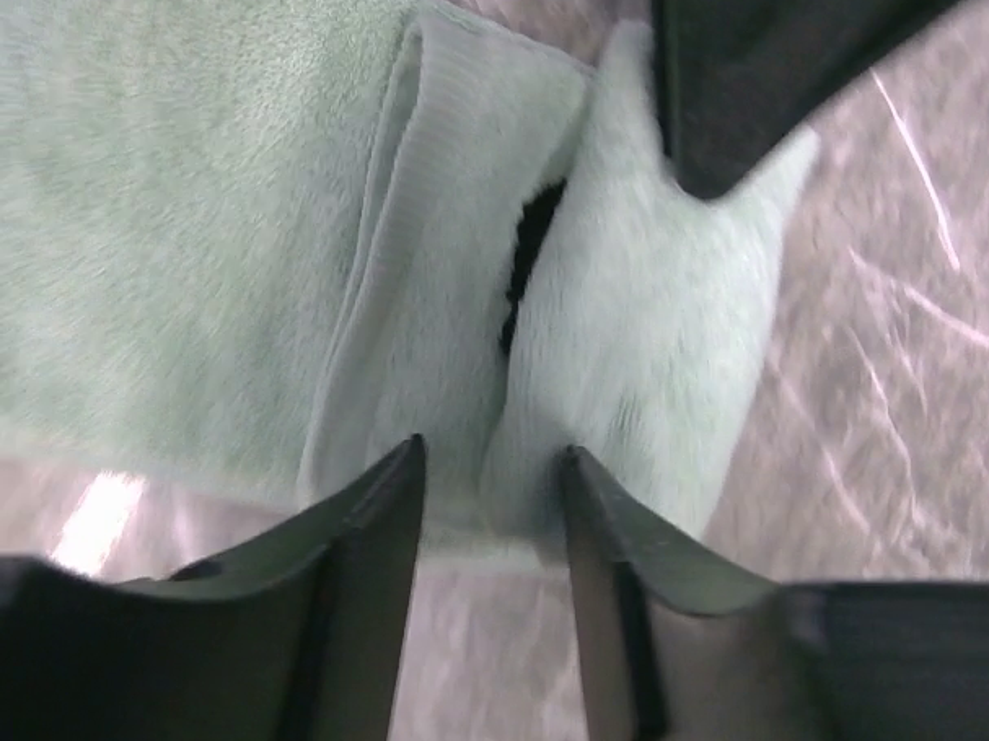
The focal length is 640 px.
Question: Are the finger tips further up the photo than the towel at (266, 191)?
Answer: no

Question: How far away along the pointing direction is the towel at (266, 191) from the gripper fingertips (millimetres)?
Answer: 46

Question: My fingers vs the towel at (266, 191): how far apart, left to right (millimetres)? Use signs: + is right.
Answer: -53

